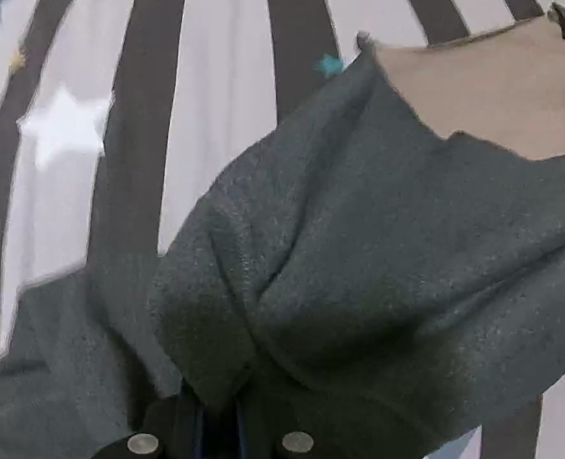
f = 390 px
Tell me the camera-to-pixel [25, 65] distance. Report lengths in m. About 0.227 metres.
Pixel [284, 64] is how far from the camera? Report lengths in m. About 0.215 metres.
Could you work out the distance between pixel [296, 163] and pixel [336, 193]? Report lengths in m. About 0.020 metres.
